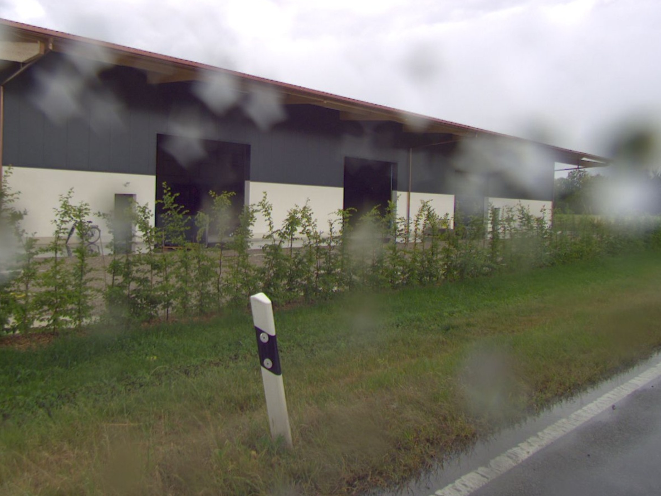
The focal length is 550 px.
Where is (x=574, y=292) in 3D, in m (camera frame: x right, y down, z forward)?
(5.11, 0.89, 12.74)

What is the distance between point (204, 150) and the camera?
2103 inches

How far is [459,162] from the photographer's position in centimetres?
4655

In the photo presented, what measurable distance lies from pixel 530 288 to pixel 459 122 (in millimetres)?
23788

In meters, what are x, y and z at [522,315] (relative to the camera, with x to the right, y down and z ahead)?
(3.06, 1.04, 9.63)

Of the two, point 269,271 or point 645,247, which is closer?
point 269,271

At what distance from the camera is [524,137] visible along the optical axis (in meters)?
43.2

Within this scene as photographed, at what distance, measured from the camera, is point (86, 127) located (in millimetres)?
22532

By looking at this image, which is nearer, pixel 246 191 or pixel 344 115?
pixel 246 191

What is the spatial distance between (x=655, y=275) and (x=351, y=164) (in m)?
54.9

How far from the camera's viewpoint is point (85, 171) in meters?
22.7

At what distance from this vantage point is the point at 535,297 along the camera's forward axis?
12501 millimetres

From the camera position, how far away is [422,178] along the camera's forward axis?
42717mm

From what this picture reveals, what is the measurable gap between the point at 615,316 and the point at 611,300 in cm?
261

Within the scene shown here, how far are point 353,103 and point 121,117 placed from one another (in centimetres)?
1166

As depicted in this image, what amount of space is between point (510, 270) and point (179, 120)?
1732 cm

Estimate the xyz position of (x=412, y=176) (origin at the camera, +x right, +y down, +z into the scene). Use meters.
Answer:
(5.82, -5.00, 41.33)

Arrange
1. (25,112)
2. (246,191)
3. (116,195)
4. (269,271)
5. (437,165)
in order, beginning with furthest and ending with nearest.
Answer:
(437,165)
(246,191)
(116,195)
(25,112)
(269,271)

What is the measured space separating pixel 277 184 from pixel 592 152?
34.9 metres

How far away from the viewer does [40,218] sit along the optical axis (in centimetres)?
2138

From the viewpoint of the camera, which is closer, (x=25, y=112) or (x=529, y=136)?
(x=25, y=112)

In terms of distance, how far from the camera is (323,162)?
3427 cm

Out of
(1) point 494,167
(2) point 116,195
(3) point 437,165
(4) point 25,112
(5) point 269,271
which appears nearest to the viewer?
(5) point 269,271
